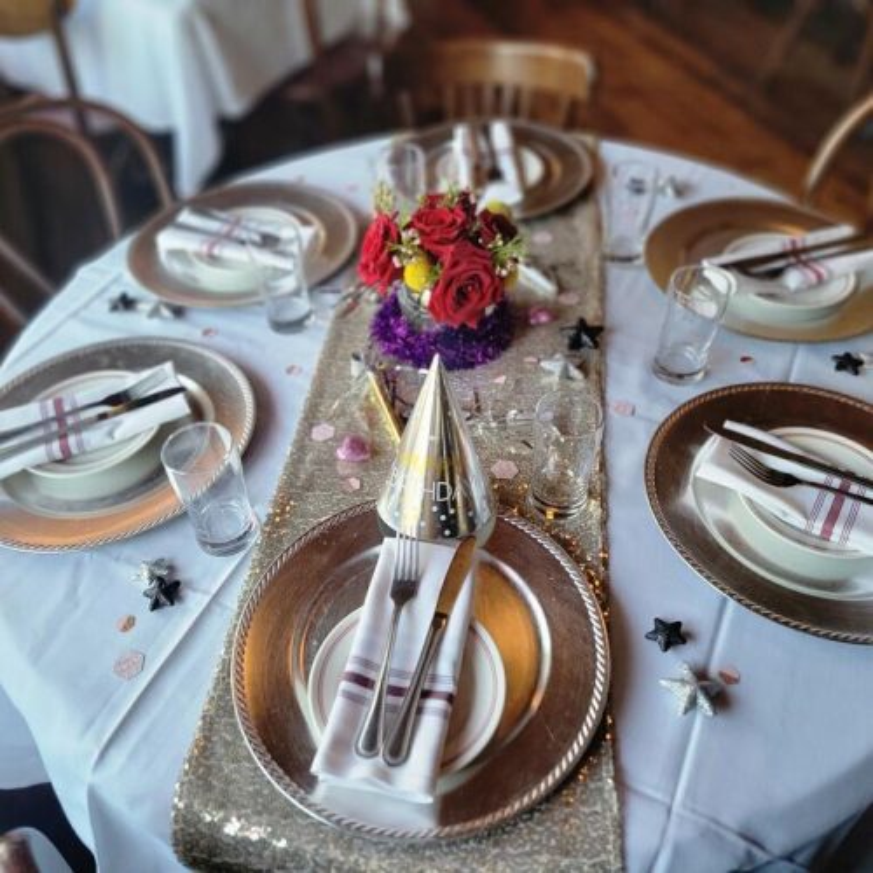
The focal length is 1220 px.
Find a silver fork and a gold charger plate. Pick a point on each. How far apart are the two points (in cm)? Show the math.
Silver fork: pixel (381, 681), depth ≈ 102.0 cm
Gold charger plate: pixel (521, 632), depth ≈ 108.7 cm
Offset across the image ≈ 12.5 cm
Depth offset = 108.7 - 102.0 = 6.7 cm
Distance = √(offset across the image² + depth offset²) = √(12.5² + 6.7²) = 14.2 cm
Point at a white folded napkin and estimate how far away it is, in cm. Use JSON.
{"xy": [402, 666], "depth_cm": 103.6}
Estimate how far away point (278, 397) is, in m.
1.36
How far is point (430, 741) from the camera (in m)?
0.98
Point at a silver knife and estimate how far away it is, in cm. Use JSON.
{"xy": [428, 653], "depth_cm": 104.0}
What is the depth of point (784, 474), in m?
1.17
